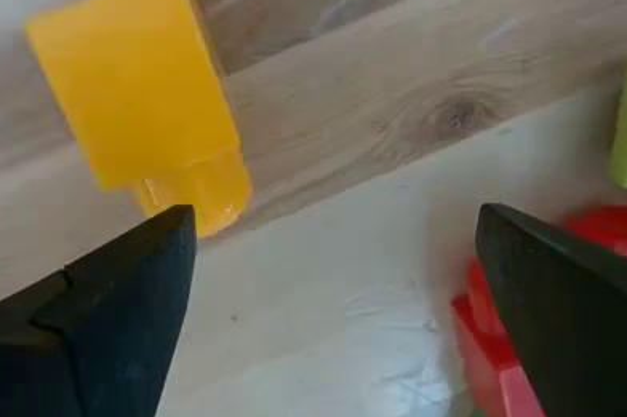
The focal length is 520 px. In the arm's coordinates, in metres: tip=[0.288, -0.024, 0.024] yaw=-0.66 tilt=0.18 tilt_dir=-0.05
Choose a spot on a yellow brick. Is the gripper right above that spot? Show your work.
Yellow brick: at (135, 87)
Spot straight below the gripper: (314, 173)
Error right in the image ≈ -0.041 m
Error up in the image ≈ 0.030 m
Image right, in the arm's axes = (cos(yaw), sin(yaw)) = (cos(-0.66), sin(-0.66)) = (0.790, -0.613)
Image up, in the arm's axes = (-sin(yaw), cos(yaw)) = (0.613, 0.790)
Move = error right * image right + error up * image up = -0.041 * (0.790, -0.613) + 0.030 * (0.613, 0.790) = (-0.014, 0.049) m
Target = tip + move = (0.288, -0.024) + (-0.014, 0.049) = (0.274, 0.025) m
Distance to move = sqrt((-0.014)^2 + 0.049^2) = 0.051 m
Lined up (within 0.02 m)? 0.051 >= 0.02, so no
